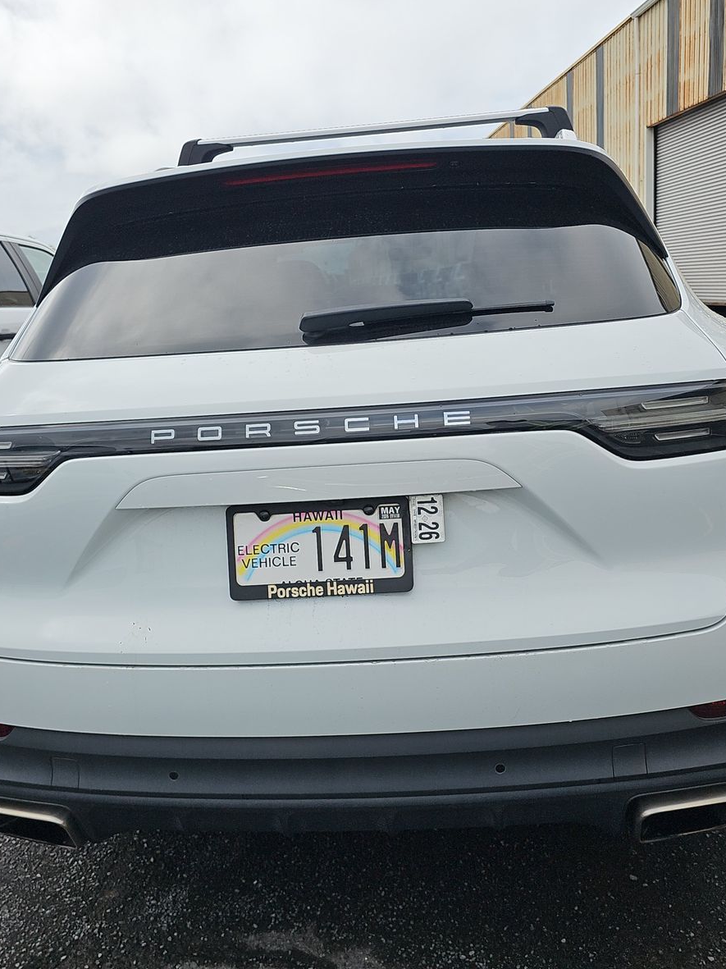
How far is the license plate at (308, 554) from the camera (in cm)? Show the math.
Endpoints: (228, 554), (411, 544)
Real span: about 30.8 cm
Span in the image = sqrt((411 - 228)^2 + (554 - 544)^2) = 183 px
Focal length: about 870 px
Depth = focal length * real span / span in the image = 870 * 30.8 / 183 = 146.4 cm
